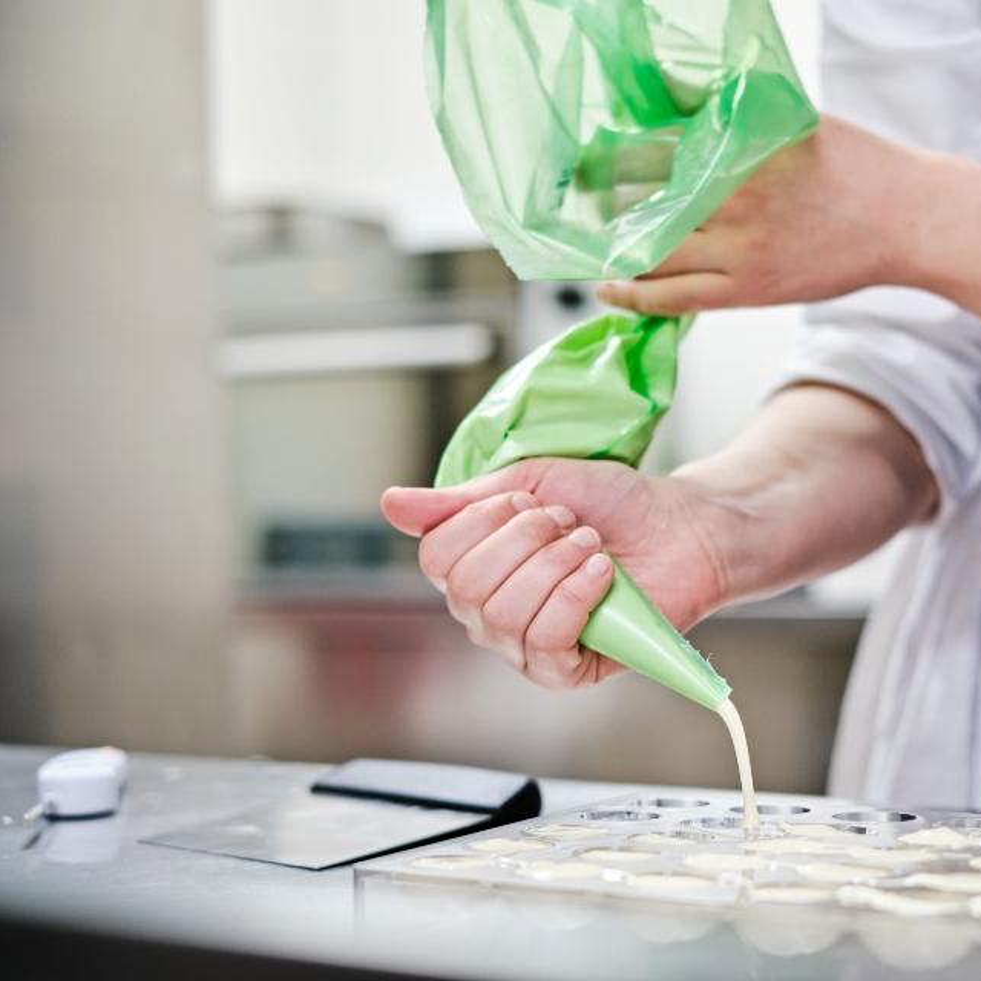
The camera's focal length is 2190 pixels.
[INFO] the white chocolate in mold @ (903, 902) length: 0.036 m.
[INFO] depth at the green piping bag @ (593, 423): 0.844 m.
[INFO] depth of the white chocolate in mold @ (903, 902): 0.617 m.
